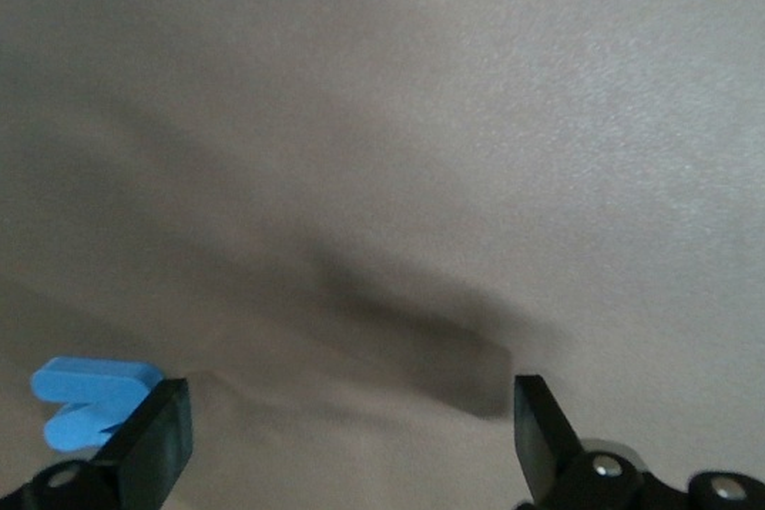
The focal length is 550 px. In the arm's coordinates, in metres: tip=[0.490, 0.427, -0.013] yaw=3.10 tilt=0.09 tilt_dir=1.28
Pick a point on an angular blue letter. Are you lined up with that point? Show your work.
Angular blue letter: pixel (91, 399)
Going straight down, the gripper lands at: (352, 383)
Gap right in the picture ≈ -0.067 m
Gap up in the picture ≈ 0.008 m (measured in the arm's xy plane; from this camera angle, the point appears below the landing spot)
Picture right, in the arm's axes = (cos(yaw), sin(yaw)) = (cos(3.10), sin(3.10)) = (-0.999, 0.042)
Picture up, in the arm's axes = (-sin(yaw), cos(yaw)) = (-0.042, -0.999)
Move = gap right · picture right + gap up · picture up = -0.067 · (-0.999, 0.042) + 0.008 · (-0.042, -0.999) = (0.067, -0.011) m
Goal = tip + move = (0.490, 0.427) + (0.067, -0.011) = (0.557, 0.416) m
Length of the move = √(0.067² + (-0.011)²) = 0.068 m
Lined up (within 0.02 m)? 0.068 ≥ 0.02, so no
